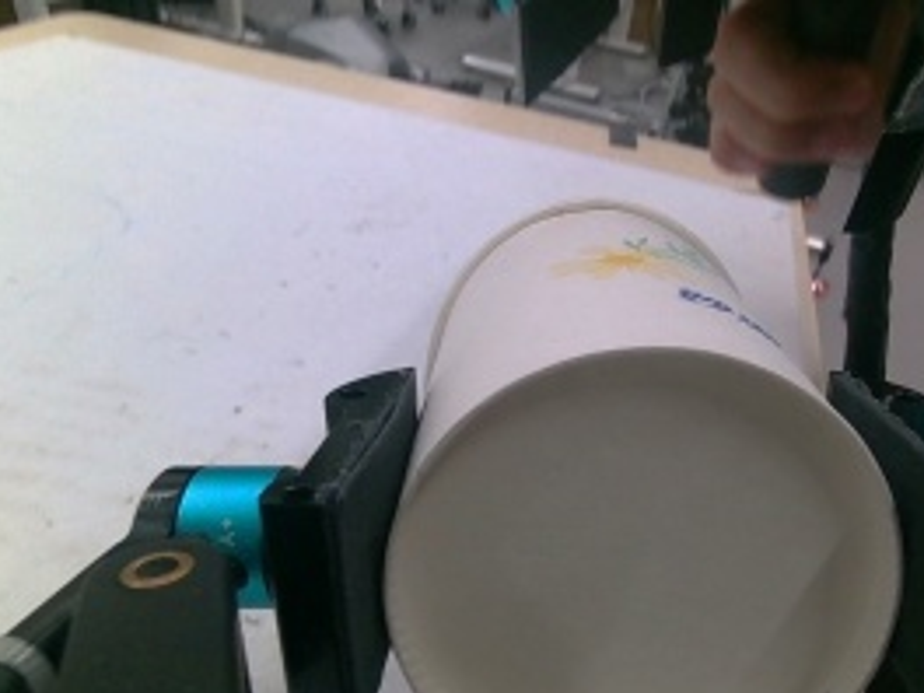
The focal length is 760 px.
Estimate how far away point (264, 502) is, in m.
0.073
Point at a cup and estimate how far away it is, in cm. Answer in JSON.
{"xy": [635, 526], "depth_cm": 7.8}
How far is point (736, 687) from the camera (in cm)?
8.3
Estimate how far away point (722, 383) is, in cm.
7.4
